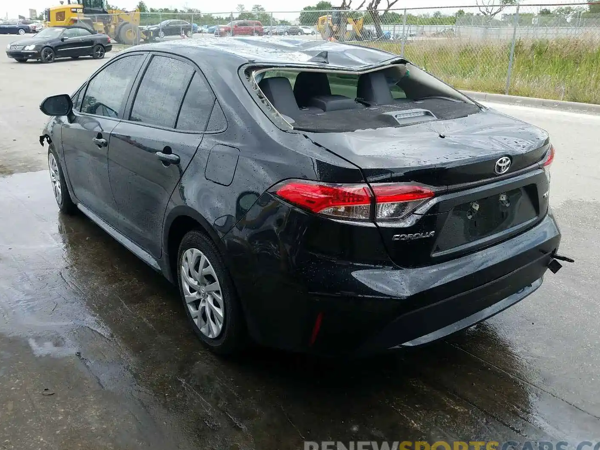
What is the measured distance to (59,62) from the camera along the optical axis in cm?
2449

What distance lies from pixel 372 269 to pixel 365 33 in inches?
648

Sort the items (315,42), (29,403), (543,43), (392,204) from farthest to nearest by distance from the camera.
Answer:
(543,43) > (315,42) > (29,403) > (392,204)

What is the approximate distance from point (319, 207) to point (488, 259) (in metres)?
0.89

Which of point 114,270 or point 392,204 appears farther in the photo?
point 114,270

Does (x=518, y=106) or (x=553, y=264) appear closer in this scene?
(x=553, y=264)

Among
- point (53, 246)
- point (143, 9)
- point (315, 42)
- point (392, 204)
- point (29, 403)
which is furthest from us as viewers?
point (143, 9)

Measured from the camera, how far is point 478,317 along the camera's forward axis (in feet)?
9.13

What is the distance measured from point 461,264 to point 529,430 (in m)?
0.83

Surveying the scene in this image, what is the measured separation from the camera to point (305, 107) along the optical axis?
10.7 feet

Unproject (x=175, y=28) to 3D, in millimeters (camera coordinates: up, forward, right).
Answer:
(9031, 26793, -5733)

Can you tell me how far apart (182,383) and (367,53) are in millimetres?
2322

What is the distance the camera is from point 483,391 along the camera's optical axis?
2.92 m

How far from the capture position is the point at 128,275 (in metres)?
4.31

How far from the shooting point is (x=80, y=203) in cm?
492

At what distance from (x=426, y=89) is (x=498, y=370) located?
71.1 inches

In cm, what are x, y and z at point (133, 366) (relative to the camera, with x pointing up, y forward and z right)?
(-76, 315, -90)

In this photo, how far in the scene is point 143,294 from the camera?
402 cm

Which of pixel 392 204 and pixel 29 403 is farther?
pixel 29 403

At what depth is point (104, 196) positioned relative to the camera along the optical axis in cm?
425

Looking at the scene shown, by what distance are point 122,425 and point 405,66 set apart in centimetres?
274

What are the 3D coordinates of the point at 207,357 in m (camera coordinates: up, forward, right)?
(-0.74, 3.24, -0.51)

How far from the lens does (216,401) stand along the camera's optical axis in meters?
2.85
